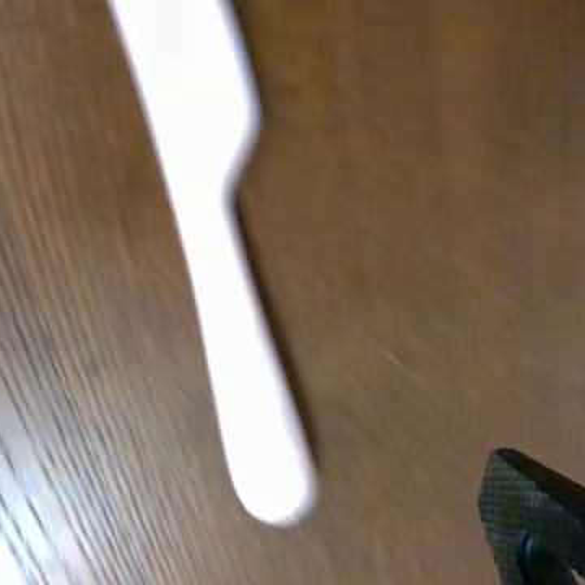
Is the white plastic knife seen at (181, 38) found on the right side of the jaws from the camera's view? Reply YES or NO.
NO
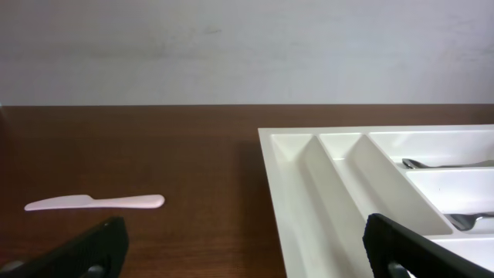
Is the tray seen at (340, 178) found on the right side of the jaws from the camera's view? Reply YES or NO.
YES
